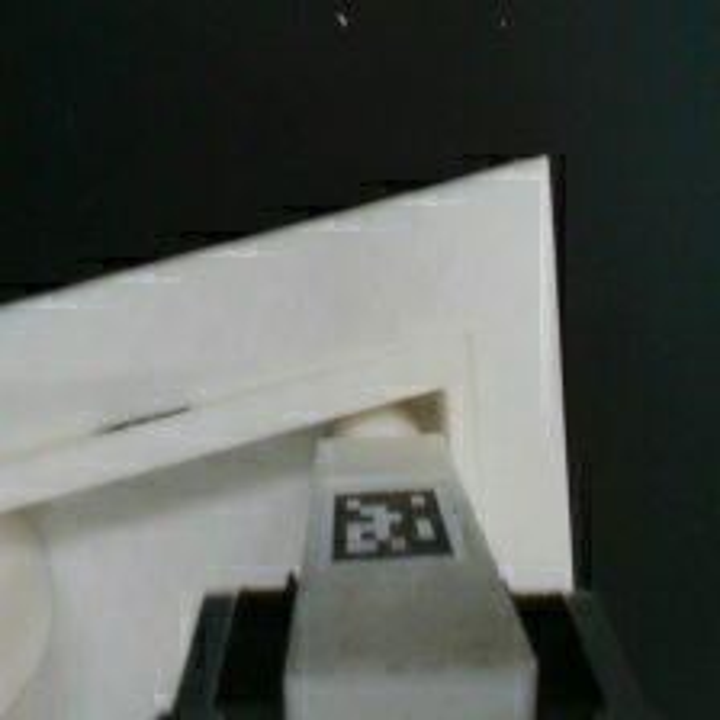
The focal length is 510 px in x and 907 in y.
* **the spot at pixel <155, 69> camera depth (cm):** 15
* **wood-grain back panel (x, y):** Not found.
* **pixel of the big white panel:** <306, 339>
